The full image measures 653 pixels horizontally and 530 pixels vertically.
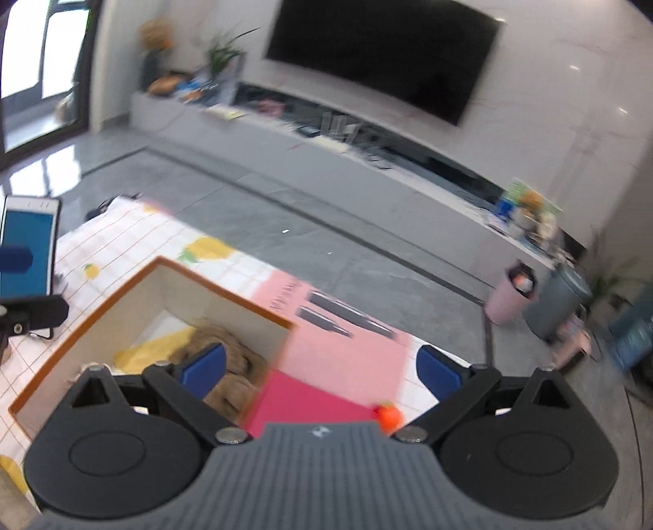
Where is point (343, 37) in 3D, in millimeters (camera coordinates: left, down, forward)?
(-108, -1259, 1257)

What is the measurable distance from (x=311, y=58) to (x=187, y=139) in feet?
3.172

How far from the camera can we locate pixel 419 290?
4.492 ft

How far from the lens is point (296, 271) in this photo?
4.031ft

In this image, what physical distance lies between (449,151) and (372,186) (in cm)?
51.0

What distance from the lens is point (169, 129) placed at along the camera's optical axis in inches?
69.01

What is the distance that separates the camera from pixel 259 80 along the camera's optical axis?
1644 mm

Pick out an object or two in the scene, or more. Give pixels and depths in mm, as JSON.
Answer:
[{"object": "pink sheet", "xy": [347, 347], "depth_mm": 510}, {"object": "open box", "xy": [151, 271], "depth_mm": 362}]

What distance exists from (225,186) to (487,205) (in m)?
1.527

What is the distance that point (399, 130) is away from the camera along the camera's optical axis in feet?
5.126

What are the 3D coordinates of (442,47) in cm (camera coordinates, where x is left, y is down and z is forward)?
(-59.7, -113.3, 111.8)

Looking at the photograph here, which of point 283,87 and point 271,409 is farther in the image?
point 283,87

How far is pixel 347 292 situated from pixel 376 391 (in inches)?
30.29

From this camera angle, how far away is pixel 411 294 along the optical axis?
1.334 meters

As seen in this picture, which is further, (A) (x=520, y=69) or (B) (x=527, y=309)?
(B) (x=527, y=309)

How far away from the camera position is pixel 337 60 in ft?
4.434

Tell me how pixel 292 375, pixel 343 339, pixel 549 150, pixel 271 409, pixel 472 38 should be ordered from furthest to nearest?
pixel 549 150, pixel 472 38, pixel 343 339, pixel 292 375, pixel 271 409

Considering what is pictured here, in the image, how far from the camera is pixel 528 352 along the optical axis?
1280 mm
